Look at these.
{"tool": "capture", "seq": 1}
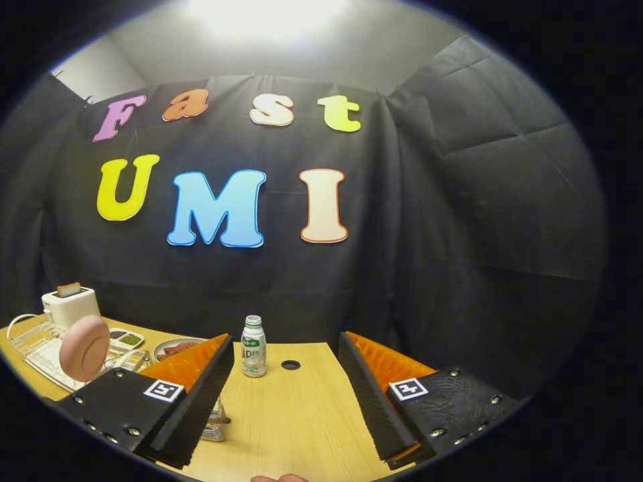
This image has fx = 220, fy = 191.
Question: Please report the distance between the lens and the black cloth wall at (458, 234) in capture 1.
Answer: 57.0 centimetres

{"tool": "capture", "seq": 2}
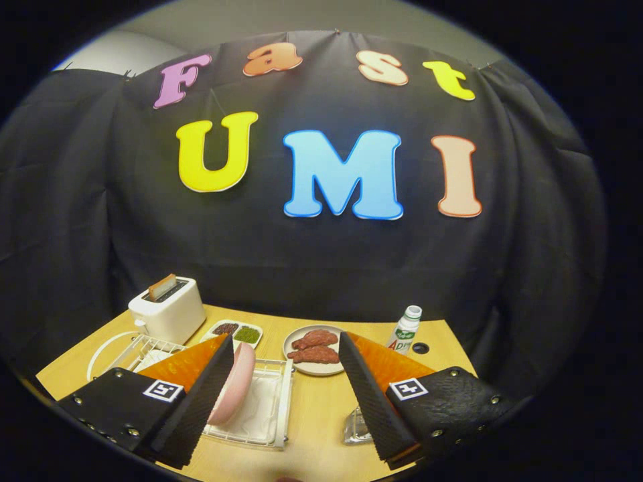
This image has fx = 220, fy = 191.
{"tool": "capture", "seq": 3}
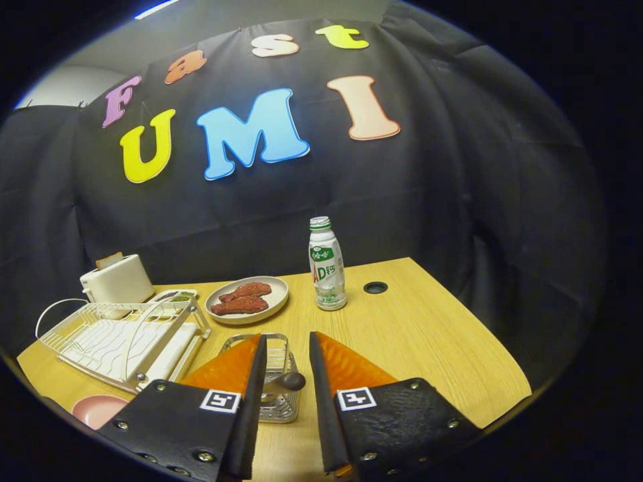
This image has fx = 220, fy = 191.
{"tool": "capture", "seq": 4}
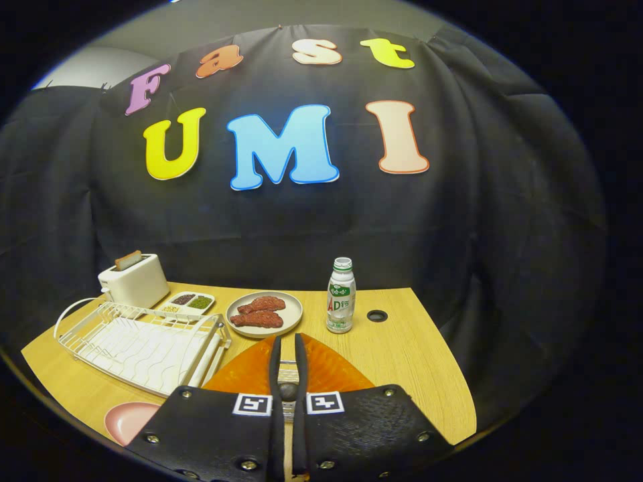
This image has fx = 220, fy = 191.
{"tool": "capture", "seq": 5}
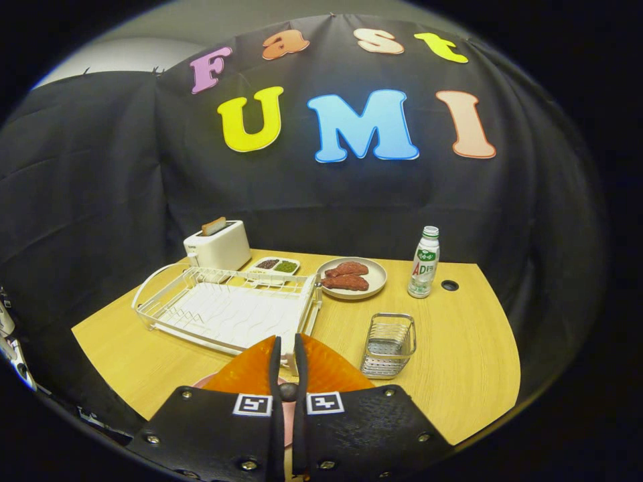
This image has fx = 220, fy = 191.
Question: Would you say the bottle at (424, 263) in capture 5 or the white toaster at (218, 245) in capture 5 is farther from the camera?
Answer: the white toaster

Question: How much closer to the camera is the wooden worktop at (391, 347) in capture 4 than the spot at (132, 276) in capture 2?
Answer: 33.2 centimetres

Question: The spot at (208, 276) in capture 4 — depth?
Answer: 74.3 centimetres

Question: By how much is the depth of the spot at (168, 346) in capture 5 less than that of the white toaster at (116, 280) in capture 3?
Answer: 7.3 centimetres

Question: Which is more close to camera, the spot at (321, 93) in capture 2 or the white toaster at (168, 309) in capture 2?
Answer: the white toaster at (168, 309) in capture 2

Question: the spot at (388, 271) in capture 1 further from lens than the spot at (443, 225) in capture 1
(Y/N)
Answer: Y

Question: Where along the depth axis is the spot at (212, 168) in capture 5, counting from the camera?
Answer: 84.7 centimetres

